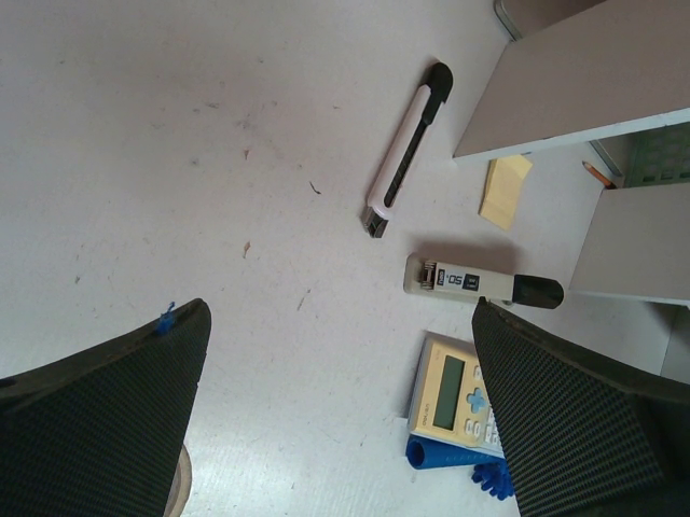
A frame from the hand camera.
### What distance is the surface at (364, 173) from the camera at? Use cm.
33.2

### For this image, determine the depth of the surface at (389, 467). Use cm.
35.6

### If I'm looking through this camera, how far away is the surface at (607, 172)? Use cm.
54.7

